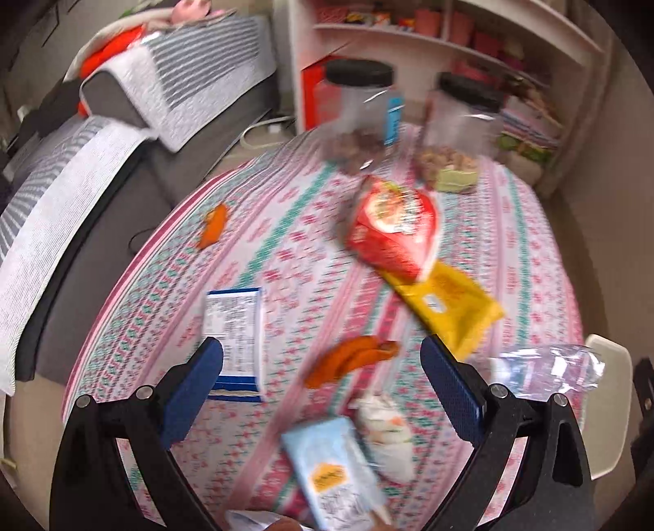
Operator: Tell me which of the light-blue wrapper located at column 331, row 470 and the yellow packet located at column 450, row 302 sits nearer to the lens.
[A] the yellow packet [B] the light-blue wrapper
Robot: B
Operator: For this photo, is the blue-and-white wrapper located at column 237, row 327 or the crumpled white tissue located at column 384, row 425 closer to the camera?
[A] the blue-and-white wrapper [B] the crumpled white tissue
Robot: B
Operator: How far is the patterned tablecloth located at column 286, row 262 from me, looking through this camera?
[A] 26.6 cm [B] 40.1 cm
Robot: A
